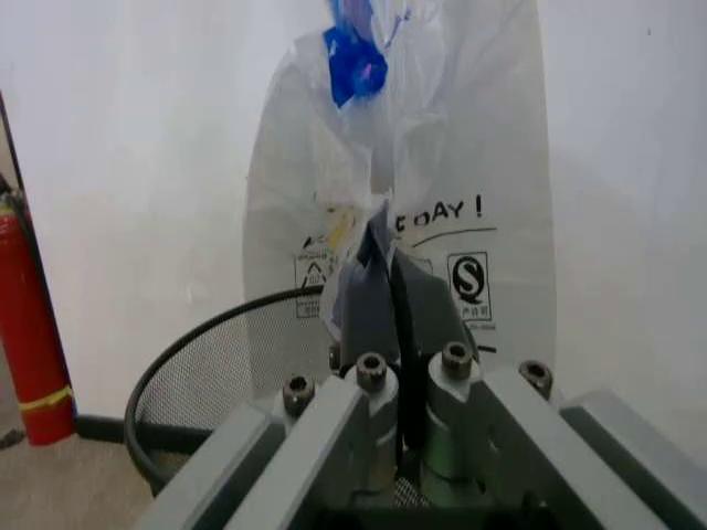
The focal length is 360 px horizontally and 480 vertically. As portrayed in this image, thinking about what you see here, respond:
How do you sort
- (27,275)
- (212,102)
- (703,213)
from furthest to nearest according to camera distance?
1. (27,275)
2. (212,102)
3. (703,213)

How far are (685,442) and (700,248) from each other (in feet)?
0.701

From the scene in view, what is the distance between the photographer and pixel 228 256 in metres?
0.658

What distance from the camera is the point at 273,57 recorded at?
0.570 metres

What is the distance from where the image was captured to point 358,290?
0.387 ft

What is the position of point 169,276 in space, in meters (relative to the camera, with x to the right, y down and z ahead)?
(-0.356, 0.014, 0.701)

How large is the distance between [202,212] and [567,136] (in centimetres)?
59.6

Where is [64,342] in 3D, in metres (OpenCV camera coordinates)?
(-0.653, 0.130, 0.808)

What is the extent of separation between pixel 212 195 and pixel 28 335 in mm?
558

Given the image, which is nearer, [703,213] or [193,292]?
[703,213]

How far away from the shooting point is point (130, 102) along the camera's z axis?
0.650 m

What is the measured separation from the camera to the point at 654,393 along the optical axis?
0.513 m

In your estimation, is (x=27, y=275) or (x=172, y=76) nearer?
(x=172, y=76)

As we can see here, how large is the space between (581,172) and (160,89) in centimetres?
68.5

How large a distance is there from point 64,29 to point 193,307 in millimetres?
449

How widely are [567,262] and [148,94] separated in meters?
0.724

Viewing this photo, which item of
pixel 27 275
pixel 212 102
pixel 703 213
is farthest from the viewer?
pixel 27 275

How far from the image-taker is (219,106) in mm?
609

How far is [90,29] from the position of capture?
641 mm

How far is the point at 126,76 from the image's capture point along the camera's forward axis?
642 millimetres

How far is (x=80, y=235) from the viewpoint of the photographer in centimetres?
73.8

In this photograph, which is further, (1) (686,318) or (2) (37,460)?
(2) (37,460)

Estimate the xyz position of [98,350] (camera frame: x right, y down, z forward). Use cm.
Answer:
(-55.8, 13.9, 78.5)
